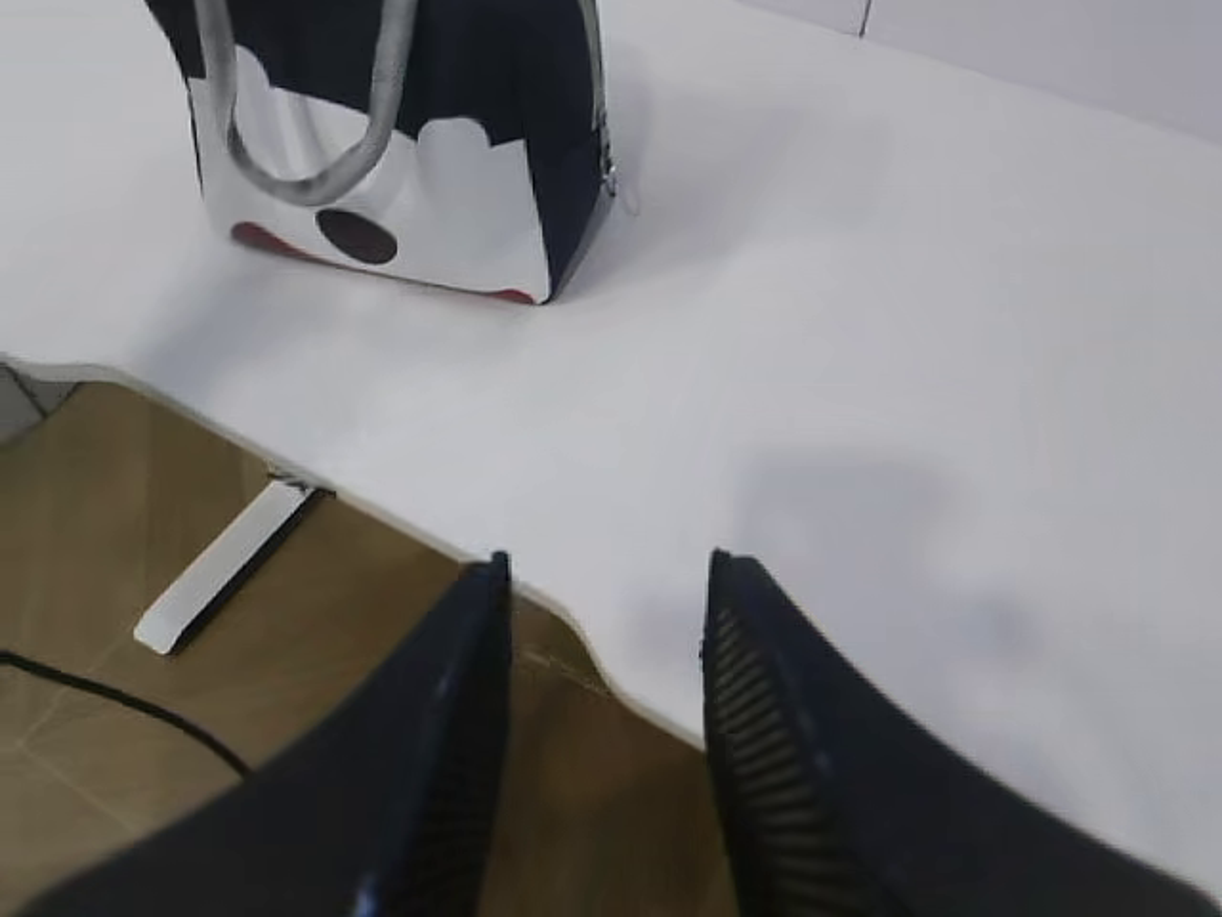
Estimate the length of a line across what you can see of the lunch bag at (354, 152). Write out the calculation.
True size ≈ 25.9 cm
Opposite edges: (195, 152), (613, 152)
Size in the image = 613 − 195 = 418 px
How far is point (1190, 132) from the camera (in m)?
0.706
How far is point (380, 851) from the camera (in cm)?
6.1
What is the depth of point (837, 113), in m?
0.719
